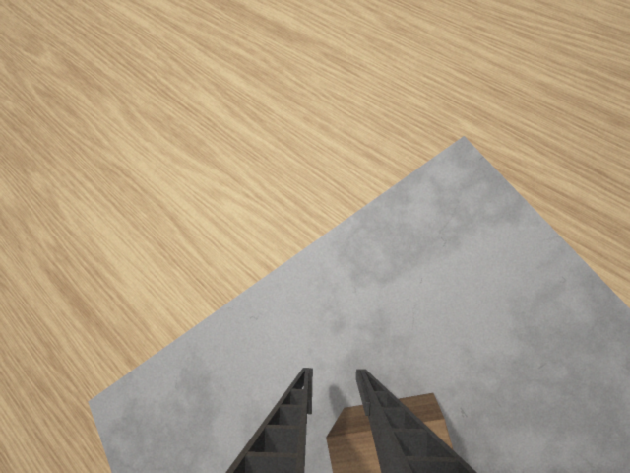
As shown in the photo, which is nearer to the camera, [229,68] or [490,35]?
[490,35]

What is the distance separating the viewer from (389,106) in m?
0.210

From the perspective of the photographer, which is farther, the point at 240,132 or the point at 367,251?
the point at 240,132

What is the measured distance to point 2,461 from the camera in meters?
0.220

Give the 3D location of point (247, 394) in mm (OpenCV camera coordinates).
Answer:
(-38, 89, 191)

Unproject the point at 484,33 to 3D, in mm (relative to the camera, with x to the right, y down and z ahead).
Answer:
(102, -122, 205)

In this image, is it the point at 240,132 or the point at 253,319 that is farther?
the point at 240,132

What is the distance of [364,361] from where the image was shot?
0.180 m

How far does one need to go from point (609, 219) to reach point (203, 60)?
27.4cm

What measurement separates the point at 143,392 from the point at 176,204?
0.392 feet

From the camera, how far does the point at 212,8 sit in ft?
0.865

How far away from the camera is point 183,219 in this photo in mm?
228

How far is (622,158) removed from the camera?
17.3 cm

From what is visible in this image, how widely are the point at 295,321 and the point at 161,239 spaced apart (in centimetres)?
10.8

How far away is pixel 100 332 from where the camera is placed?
0.223m

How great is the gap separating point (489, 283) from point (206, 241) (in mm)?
167

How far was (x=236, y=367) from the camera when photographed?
196mm
